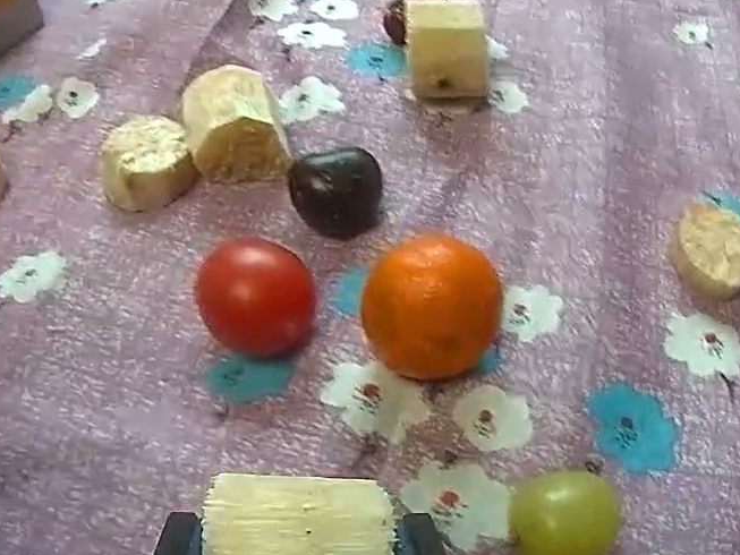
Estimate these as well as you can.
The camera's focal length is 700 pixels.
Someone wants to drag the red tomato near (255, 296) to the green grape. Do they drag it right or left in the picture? right
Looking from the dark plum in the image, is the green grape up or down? down
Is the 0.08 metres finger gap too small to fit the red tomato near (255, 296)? nope
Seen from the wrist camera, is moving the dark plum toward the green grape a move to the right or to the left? right
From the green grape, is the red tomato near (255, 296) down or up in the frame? up
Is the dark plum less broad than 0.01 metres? nope
